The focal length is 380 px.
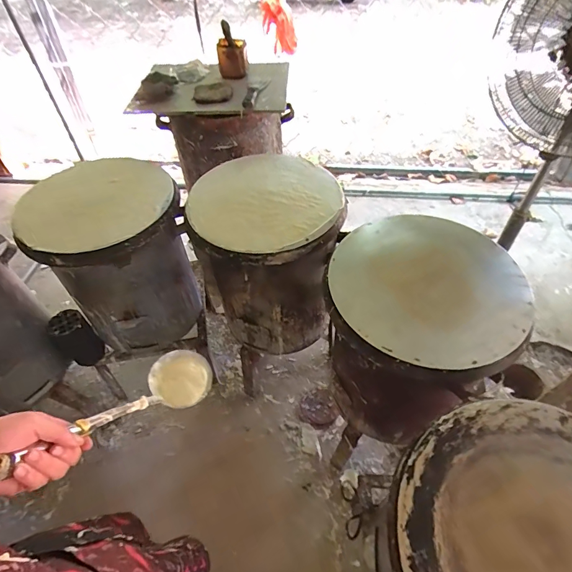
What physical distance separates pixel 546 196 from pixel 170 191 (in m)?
2.375

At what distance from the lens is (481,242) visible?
2.785 ft

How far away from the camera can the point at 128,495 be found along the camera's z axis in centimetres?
128.2

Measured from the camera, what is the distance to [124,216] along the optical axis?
102.3cm

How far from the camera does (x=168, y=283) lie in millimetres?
1134

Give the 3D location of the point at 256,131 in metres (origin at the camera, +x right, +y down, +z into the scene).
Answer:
(-0.091, -0.476, 1.166)

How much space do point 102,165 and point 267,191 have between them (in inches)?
20.06

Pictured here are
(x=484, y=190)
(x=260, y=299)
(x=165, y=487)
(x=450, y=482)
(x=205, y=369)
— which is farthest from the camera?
(x=484, y=190)

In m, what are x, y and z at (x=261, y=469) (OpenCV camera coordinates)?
(-0.086, 0.644, 1.328)

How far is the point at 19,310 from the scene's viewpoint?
102.1 cm

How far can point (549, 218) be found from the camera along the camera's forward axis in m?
2.171

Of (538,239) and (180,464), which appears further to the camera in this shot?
(538,239)

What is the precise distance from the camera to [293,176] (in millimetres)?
1019

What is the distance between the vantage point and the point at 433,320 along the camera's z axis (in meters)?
0.710

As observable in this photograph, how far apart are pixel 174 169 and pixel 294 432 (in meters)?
1.901

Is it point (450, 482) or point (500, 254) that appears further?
point (500, 254)

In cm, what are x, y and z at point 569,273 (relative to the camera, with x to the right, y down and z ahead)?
(141.8, -6.4, 189.8)

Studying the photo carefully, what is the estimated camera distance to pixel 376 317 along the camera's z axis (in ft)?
2.374

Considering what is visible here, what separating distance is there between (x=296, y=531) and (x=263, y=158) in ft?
3.809

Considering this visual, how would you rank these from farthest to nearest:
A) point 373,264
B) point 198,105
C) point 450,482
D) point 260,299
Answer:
1. point 198,105
2. point 260,299
3. point 373,264
4. point 450,482

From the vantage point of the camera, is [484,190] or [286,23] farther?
[484,190]

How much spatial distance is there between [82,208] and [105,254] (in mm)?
224

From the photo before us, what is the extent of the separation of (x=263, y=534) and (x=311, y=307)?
2.489 feet
